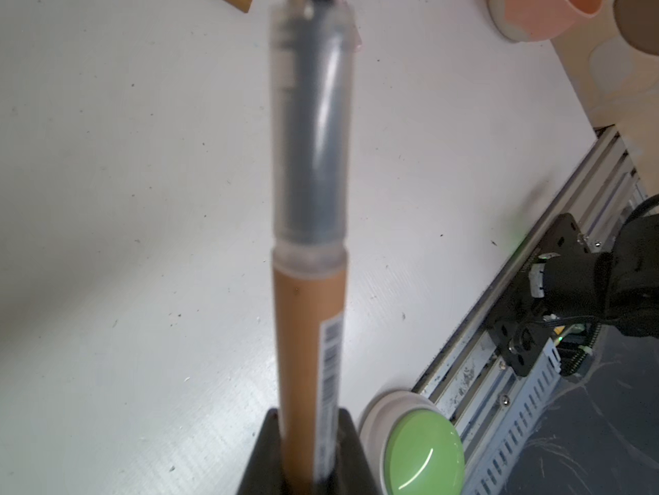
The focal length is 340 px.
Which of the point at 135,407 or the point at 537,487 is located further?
the point at 537,487

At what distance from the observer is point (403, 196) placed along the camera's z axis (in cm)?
32.4

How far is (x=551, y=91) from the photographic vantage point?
0.466 metres

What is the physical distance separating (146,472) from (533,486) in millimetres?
360

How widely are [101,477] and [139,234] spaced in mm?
134

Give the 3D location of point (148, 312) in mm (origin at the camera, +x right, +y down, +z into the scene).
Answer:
(-116, 38, 213)

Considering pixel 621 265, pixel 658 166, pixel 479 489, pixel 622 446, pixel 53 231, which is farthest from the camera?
pixel 658 166

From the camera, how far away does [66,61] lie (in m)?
0.202

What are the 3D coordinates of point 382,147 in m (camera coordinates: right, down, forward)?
(0.048, -0.087, 0.318)

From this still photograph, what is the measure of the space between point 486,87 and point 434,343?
28.0cm

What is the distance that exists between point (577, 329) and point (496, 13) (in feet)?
1.175

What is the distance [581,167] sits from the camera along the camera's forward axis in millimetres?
481

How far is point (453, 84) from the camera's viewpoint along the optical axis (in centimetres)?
37.4

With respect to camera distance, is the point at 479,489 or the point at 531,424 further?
the point at 531,424

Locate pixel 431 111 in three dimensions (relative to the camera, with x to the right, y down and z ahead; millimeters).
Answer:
(103, -131, 353)

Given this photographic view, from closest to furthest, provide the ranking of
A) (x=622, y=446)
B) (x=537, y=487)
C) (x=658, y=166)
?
(x=537, y=487) < (x=622, y=446) < (x=658, y=166)

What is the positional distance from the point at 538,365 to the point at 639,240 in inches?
6.06

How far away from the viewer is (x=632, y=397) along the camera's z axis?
1.531 ft

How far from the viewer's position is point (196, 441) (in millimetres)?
220

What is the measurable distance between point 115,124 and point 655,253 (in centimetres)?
41.1

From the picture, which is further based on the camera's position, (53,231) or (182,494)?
(182,494)

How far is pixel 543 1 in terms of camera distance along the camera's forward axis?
364 mm

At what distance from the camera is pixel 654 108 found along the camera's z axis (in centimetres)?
50.5
